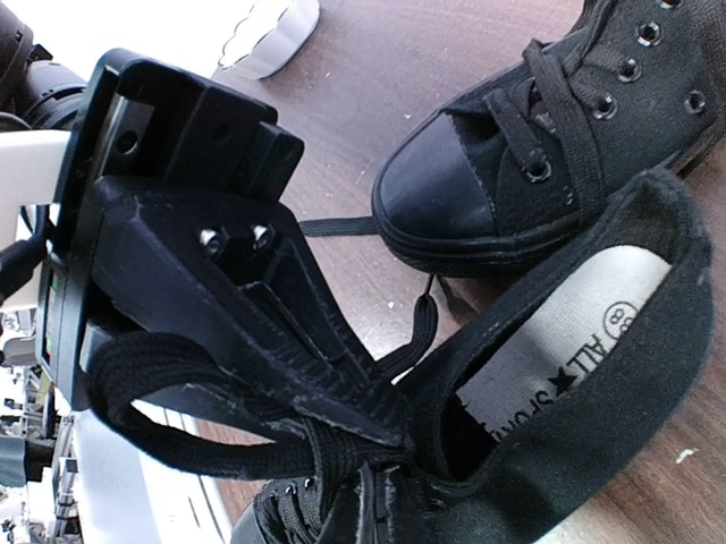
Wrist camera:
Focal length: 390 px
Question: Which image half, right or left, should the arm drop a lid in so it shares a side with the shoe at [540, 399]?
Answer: right

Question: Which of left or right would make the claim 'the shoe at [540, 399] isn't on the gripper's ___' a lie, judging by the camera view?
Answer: right

